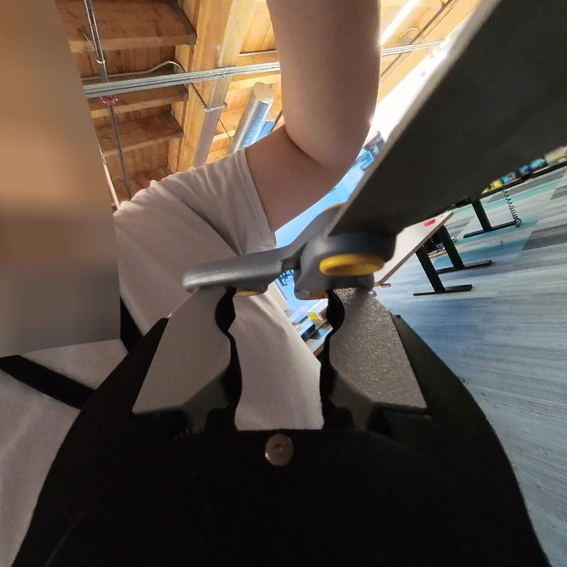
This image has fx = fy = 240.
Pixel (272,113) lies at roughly 4.16 metres from the camera.
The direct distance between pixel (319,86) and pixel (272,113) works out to 4.89 metres.
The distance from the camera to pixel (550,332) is 1.43 metres.
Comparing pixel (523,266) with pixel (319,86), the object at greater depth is pixel (523,266).
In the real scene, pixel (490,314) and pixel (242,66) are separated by 3.04 metres, point to point.
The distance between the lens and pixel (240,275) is 0.09 metres.
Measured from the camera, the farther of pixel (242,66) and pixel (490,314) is pixel (242,66).
